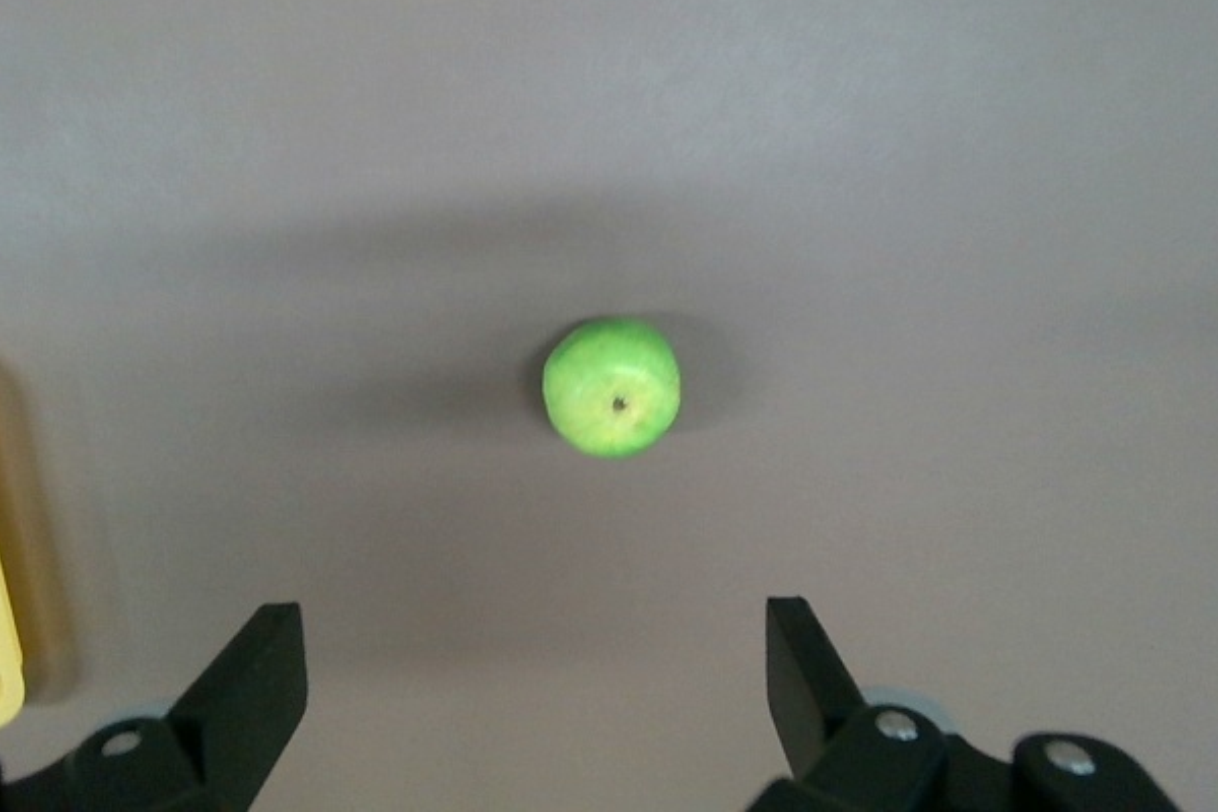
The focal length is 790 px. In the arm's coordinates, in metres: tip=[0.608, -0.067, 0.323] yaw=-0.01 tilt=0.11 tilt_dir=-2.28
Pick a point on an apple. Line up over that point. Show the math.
Apple: pixel (612, 380)
Where the gripper would land: (598, 337)
Gap right in the picture ≈ 0.008 m
Gap up in the picture ≈ -0.020 m
Picture right, in the arm's axes = (cos(yaw), sin(yaw)) = (cos(-0.01), sin(-0.01)) = (1.000, -0.010)
Picture up, in the arm's axes = (-sin(yaw), cos(yaw)) = (0.010, 1.000)
Move = gap right × picture right + gap up × picture up = 0.008 × (1.000, -0.010) + (-0.020) × (0.010, 1.000) = (0.008, -0.020) m
Target = tip + move = (0.608, -0.067) + (0.008, -0.020) = (0.616, -0.087) m
Distance to move = √(0.008² + (-0.020)²) = 0.022 m
Lined up already (within 0.02 m)? 0.022 ≥ 0.02, so no
